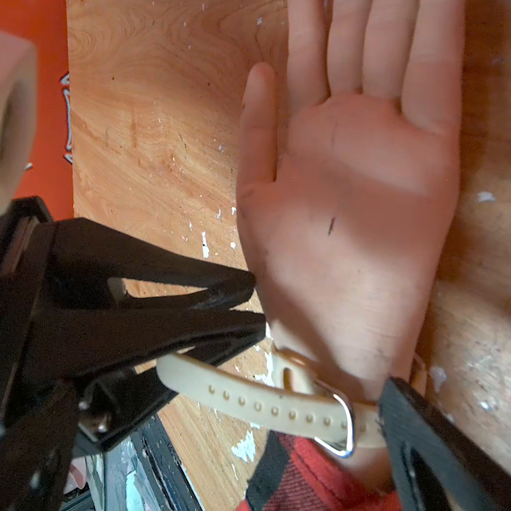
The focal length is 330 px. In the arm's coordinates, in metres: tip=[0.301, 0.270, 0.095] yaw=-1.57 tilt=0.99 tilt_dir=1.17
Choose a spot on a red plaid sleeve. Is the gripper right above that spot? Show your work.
Red plaid sleeve: at (296, 481)
Where the gripper would land: (331, 349)
Offset right in the image ≈ -0.001 m
Offset up in the image ≈ -0.043 m
Image right, in the arm's axes = (cos(yaw), sin(yaw)) = (cos(-1.57), sin(-1.57)) = (0.001, -1.000)
Image up, in the arm's axes = (-sin(yaw), cos(yaw)) = (1.000, 0.001)
Move = offset right · image right + offset up · image up = -0.001 · (0.001, -1.000) + (-0.043) · (1.000, 0.001) = (-0.043, 0.001) m
Target = tip + move = (0.301, 0.270) + (-0.043, 0.001) = (0.258, 0.271) m
Length of the move = √((-0.043)² + 0.001²) = 0.043 m
Lined up (within 0.02 m)? 0.043 ≥ 0.02, so no
